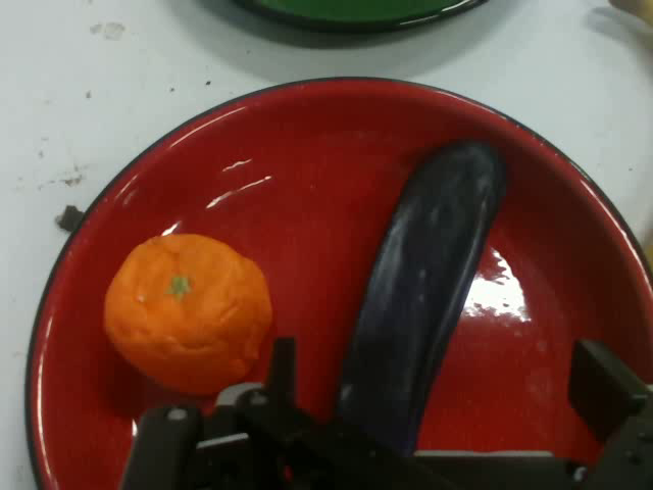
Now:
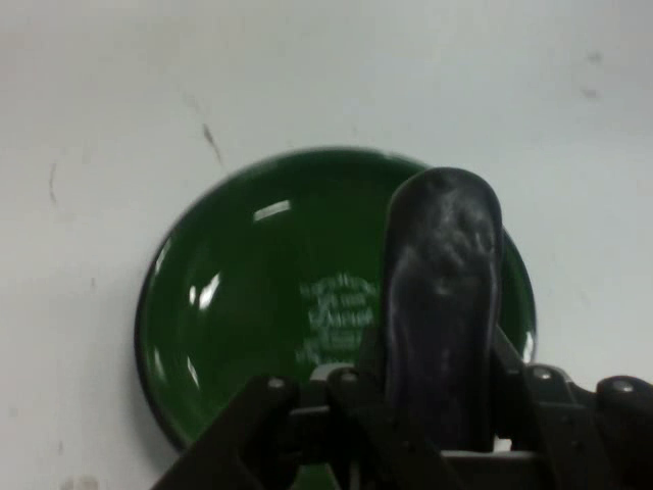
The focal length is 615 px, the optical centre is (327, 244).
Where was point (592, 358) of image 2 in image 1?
out of view
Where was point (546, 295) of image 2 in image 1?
out of view
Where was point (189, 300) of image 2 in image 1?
out of view
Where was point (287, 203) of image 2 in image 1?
out of view
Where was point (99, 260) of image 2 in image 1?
out of view
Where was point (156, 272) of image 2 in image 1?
out of view
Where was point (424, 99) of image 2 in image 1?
out of view
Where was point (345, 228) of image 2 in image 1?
out of view
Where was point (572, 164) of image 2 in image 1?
out of view
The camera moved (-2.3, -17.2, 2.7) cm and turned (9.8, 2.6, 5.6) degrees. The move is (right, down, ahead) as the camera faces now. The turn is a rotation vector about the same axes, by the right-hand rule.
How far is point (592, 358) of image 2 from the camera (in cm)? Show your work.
Match in image 1: out of view, so can't triangulate
Depth ≈ 35.3 cm
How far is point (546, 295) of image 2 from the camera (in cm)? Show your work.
Match in image 1: out of view, so can't triangulate
Depth ≈ 37.6 cm
